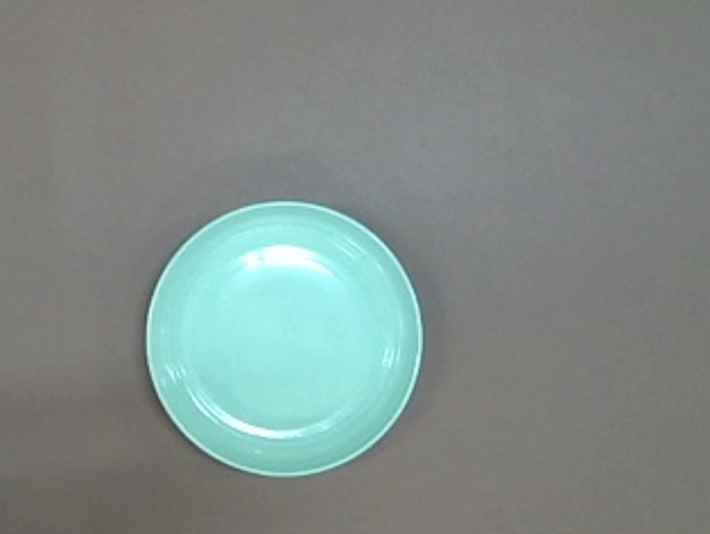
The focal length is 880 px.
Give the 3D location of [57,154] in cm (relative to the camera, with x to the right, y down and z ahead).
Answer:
(-22.0, -8.3, 62.6)

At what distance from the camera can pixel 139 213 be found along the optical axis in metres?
0.634

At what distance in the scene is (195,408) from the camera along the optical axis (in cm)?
63.0

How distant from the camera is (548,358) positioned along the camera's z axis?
26.45 inches

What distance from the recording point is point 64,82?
625mm

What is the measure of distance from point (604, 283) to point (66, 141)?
411 mm

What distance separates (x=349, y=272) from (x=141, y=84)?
0.206m

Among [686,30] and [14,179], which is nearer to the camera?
[14,179]

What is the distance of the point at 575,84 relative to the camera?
670mm

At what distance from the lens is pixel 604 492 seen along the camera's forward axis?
67.9 cm

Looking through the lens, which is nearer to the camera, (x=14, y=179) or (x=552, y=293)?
(x=14, y=179)

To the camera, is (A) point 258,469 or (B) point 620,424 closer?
(A) point 258,469

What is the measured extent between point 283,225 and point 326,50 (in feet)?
0.433

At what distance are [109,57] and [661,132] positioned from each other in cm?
40.9

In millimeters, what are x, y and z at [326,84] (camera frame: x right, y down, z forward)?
(-22, -133, 648)

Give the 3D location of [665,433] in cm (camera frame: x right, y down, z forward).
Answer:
(22.8, 12.4, 68.4)

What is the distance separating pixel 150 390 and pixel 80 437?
6.4 cm

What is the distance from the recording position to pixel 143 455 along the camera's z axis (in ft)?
2.095

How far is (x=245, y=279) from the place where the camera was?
0.641m

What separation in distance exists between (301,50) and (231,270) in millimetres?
169

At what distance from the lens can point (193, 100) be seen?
0.637 meters
